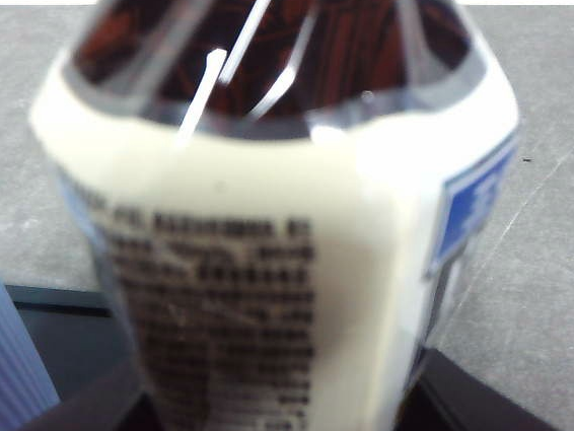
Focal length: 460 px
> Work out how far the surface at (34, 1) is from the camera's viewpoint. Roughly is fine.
54 cm
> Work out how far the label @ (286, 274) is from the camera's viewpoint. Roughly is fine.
4 cm
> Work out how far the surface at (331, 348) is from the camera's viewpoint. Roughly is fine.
5 cm
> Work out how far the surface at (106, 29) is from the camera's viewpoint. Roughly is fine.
17 cm
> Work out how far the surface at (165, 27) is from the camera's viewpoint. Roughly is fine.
14 cm
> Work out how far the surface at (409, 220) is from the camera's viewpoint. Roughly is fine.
21 cm
